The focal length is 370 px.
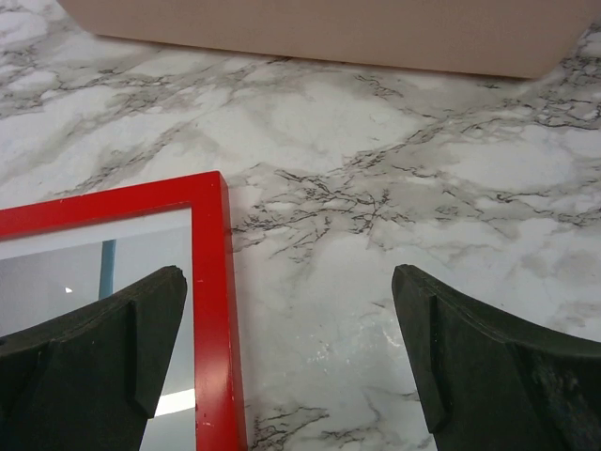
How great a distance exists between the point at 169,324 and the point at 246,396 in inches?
3.54

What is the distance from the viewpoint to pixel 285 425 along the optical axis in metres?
0.19

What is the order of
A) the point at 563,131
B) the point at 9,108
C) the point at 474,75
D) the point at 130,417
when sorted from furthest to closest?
the point at 9,108
the point at 474,75
the point at 563,131
the point at 130,417

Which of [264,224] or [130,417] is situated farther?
[264,224]

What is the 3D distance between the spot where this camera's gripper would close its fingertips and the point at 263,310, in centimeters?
7.8

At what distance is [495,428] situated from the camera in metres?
0.07

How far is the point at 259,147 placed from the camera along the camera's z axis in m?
0.27

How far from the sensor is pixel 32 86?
32.2cm

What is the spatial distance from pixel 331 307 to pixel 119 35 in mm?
301

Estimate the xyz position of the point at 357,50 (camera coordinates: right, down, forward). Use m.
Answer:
(0.040, -0.132, 0.273)

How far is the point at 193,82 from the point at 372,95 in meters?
0.15

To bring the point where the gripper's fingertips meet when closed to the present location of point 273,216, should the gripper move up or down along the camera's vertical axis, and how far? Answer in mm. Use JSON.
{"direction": "up", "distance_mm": 27}

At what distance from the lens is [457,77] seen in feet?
0.91

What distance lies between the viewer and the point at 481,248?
8.72 inches

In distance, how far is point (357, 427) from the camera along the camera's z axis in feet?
0.62

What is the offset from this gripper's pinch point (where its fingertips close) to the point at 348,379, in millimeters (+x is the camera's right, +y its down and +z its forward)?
(31, 62, 49)

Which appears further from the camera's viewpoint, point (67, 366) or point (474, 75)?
point (474, 75)

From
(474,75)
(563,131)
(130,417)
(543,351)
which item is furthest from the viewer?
(474,75)

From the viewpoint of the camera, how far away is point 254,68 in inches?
11.96

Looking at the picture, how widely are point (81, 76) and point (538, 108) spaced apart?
372mm

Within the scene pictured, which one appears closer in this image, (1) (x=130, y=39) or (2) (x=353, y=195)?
(2) (x=353, y=195)

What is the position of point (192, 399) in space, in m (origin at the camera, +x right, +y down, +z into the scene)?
(-0.061, 0.095, 0.202)

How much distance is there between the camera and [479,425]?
80 mm

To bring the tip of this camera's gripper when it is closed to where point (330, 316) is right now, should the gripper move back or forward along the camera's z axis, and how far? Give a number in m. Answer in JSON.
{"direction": "forward", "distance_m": 0.064}

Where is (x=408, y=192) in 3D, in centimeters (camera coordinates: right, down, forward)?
(6.9, -2.3, 24.2)

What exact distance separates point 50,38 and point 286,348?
36.8cm

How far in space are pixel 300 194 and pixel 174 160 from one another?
100mm
